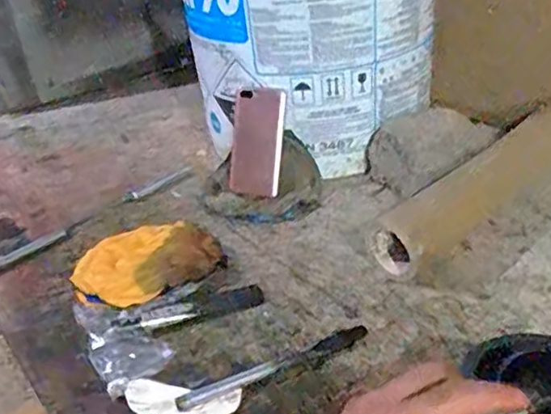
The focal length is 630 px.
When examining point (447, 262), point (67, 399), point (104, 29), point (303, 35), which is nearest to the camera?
point (67, 399)

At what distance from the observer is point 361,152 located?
0.866m

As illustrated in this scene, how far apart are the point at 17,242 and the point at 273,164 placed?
1.124 feet

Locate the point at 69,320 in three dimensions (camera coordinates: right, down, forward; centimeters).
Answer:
(-21.9, 12.0, 66.4)

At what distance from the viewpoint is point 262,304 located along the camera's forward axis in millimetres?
649

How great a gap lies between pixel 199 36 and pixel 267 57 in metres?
0.107

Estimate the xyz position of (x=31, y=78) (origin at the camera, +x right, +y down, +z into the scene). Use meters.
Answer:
(-0.493, -0.258, 1.269)

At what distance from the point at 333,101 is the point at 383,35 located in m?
0.102

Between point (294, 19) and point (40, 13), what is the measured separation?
1.994ft

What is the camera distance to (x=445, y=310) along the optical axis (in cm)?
62.7

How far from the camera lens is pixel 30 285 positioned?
0.727m

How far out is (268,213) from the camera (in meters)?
0.811

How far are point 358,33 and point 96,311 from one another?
0.449 metres

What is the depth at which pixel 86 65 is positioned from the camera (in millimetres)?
1260

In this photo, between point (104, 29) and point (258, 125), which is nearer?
point (258, 125)

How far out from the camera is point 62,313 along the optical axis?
67.8 cm

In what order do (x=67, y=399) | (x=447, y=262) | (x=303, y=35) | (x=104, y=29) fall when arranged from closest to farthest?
1. (x=67, y=399)
2. (x=447, y=262)
3. (x=303, y=35)
4. (x=104, y=29)

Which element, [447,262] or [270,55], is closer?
[447,262]

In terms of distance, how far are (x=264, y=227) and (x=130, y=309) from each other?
0.207m

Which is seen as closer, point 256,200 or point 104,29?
point 256,200

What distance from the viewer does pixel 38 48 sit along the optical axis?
1.218m

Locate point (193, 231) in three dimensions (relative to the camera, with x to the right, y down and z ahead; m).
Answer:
(-0.097, 0.029, 0.751)

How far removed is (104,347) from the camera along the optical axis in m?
0.589
